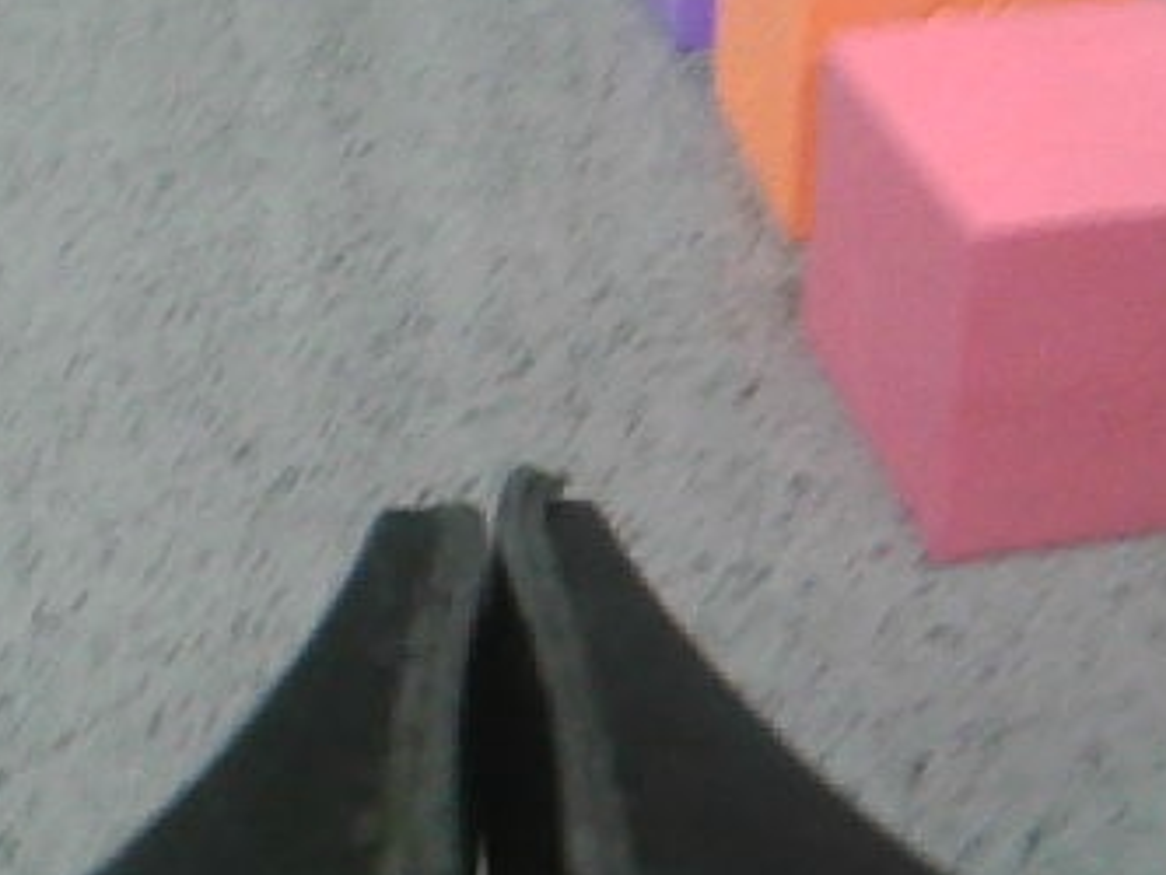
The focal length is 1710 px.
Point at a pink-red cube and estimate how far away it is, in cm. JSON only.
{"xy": [1097, 264], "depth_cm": 22.1}
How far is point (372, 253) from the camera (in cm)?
32.3
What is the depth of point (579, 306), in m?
0.306
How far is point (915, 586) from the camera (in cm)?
24.3
